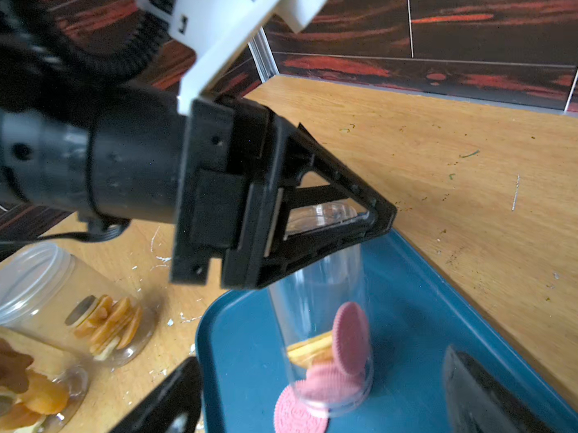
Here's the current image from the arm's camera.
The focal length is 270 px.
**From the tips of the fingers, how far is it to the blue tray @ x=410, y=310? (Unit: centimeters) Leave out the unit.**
16.3

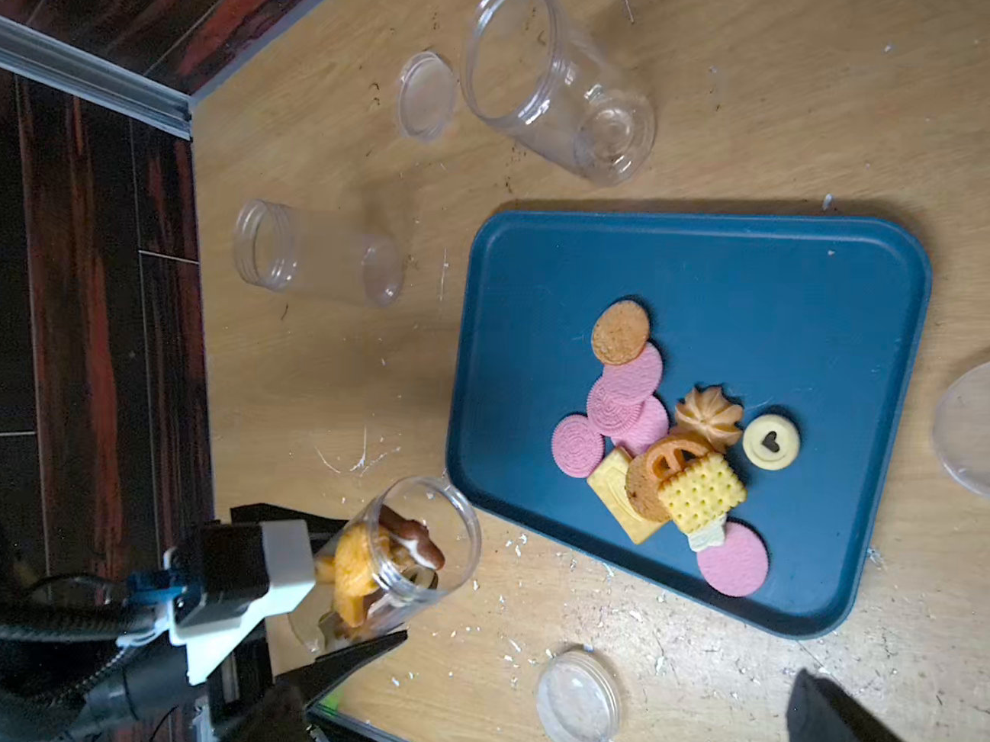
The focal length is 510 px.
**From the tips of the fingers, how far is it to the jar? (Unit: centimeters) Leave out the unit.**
18.4

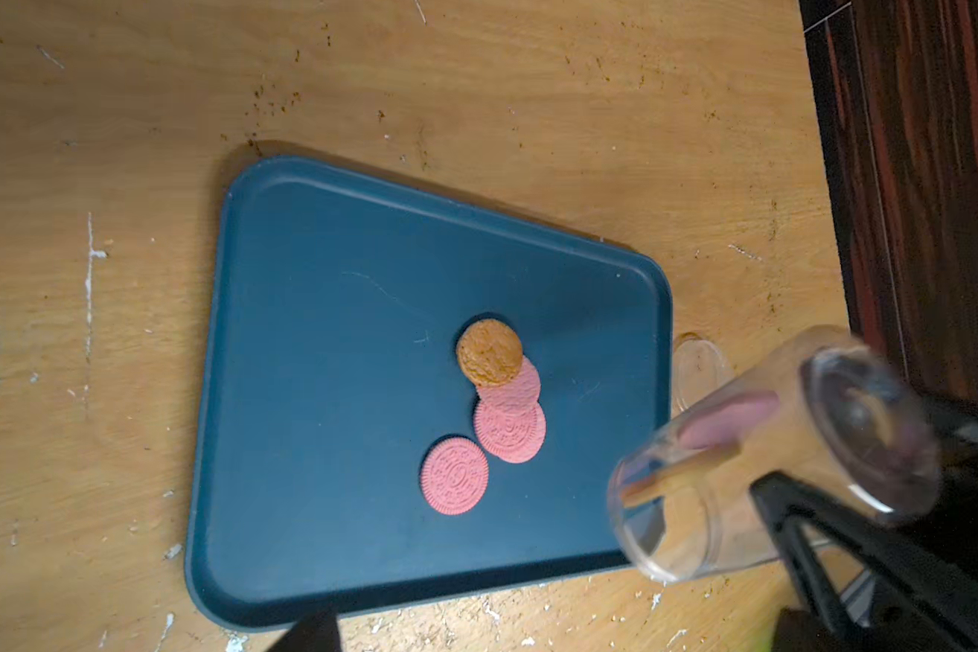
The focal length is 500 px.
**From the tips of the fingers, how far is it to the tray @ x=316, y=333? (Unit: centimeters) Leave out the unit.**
22.0

